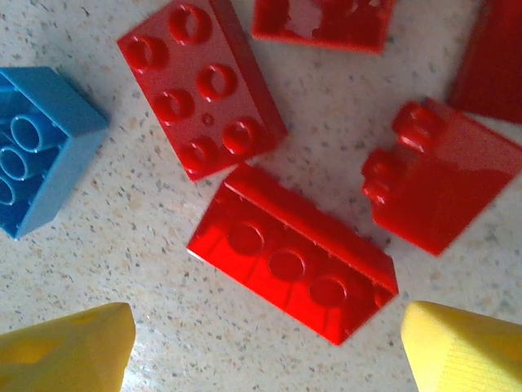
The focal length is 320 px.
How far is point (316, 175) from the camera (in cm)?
11.3
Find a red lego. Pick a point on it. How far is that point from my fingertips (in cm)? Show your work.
Where the fingertips would meet: pixel (266, 318), depth: about 9.3 cm
Red lego: pixel (259, 233), depth: about 10.3 cm
Forward = object depth - fingertip depth = 10.3 - 9.3 = 1.0 cm
Right of the fingertips: about -0.2 cm
Down from the fingertips: about -2.4 cm
Total distance = sqrt(forward^2 + right^2 + down^2) = sqrt(1.0^2 + (-0.2)^2 + (-2.4)^2) = 2.6 cm
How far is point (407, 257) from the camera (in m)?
0.116
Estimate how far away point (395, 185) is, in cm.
7.9
